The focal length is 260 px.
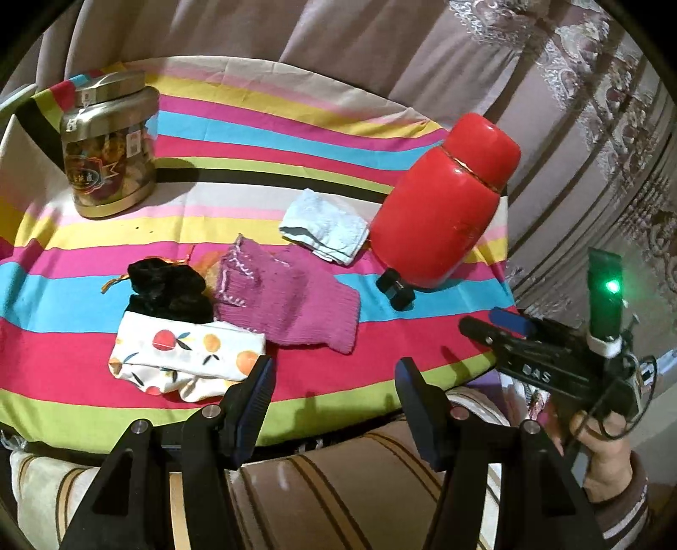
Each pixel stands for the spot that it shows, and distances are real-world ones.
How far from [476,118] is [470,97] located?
1.461ft

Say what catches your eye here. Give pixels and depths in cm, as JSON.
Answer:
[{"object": "magenta knit", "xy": [292, 296], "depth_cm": 23.7}]

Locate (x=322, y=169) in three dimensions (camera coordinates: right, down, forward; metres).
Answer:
(-0.024, -0.231, 0.459)

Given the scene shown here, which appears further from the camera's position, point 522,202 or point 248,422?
point 522,202

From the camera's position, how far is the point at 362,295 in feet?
0.969

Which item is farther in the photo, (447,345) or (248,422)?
(447,345)

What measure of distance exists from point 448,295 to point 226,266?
1.003ft

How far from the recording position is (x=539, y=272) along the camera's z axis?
1.040 m

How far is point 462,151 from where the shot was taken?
22.3 cm

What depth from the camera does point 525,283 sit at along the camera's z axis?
1.109m

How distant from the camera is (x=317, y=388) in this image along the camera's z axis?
21.3 centimetres

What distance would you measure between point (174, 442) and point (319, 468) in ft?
0.370

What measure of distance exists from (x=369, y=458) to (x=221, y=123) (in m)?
0.583

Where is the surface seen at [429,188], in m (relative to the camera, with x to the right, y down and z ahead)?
(0.103, -0.112, 0.255)

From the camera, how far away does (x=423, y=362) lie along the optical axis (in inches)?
10.67

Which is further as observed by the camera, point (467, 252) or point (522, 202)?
point (522, 202)

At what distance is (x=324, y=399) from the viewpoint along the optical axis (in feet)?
0.687

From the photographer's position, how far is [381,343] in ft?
0.872
